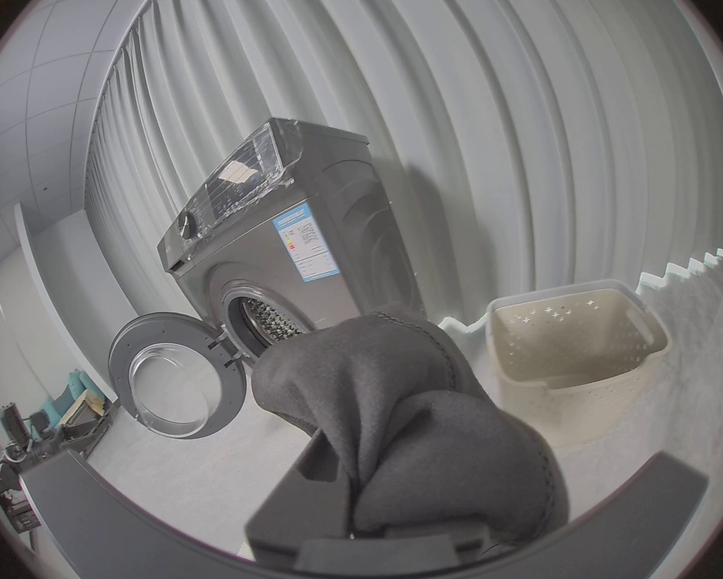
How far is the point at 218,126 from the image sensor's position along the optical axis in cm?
73.1

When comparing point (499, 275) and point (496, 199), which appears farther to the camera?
point (499, 275)

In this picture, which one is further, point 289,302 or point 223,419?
point 223,419

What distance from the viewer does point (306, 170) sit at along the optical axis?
10.44 inches

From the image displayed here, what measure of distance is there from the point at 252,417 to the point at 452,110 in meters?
1.561

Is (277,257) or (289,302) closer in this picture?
(277,257)

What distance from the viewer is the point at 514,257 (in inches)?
27.92

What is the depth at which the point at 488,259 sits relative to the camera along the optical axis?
0.795m

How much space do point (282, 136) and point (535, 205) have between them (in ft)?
2.729

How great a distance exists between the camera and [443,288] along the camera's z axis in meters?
0.902

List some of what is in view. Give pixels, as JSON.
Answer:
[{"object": "garment", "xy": [410, 424]}]

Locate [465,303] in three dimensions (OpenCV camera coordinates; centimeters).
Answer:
(44.1, 6.1, 85.3)

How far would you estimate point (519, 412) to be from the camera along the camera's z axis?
343mm

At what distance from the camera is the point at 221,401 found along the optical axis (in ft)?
1.916

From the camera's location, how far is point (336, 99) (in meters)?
0.568

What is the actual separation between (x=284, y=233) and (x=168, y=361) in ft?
1.891

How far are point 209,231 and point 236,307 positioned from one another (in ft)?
0.885

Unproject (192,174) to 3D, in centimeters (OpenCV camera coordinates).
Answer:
(-93.1, -63.1, 89.6)
